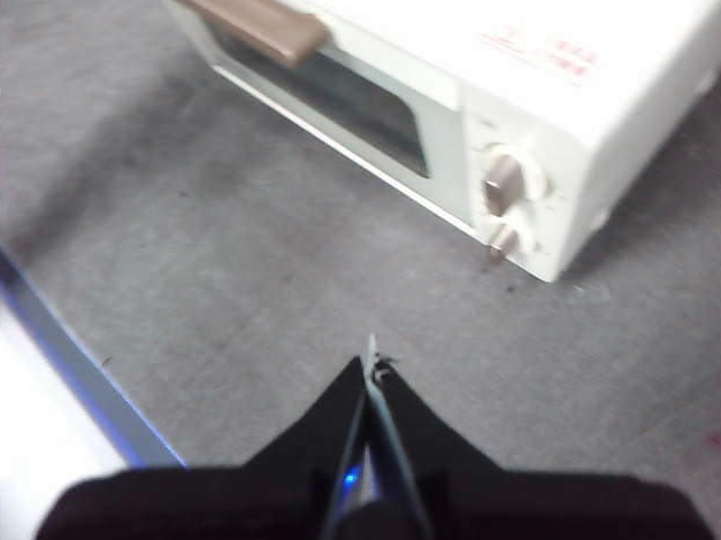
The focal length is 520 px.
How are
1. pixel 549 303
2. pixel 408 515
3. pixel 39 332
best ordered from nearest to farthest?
pixel 408 515
pixel 549 303
pixel 39 332

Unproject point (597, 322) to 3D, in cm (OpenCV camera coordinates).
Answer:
(16.5, 3.7, 36.0)

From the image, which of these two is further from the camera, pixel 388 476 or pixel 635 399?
pixel 635 399

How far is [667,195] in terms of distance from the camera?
37.7cm

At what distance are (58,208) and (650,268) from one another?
1.709 feet

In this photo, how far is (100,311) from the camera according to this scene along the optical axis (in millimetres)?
458

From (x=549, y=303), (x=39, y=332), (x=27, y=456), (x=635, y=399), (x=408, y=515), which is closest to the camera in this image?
(x=408, y=515)

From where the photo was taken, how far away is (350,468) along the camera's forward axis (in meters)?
0.09

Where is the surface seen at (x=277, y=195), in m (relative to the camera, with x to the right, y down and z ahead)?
(-0.073, -0.065, 0.458)

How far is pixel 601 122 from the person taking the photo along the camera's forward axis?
0.20m

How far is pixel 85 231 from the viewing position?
1.615 feet

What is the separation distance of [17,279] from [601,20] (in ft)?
1.71

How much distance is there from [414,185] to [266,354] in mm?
175

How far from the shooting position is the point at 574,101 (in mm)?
199

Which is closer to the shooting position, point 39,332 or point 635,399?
point 635,399

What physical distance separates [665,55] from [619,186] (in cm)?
12.0

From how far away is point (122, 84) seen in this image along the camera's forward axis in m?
0.55

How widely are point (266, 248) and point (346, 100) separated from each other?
0.527ft

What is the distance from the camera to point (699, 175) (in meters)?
0.38

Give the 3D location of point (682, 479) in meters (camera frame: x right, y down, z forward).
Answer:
(0.199, 0.130, 0.318)

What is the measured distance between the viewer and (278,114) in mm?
488

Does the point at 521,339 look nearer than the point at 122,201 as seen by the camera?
Yes

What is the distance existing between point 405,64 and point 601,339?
23.5 cm
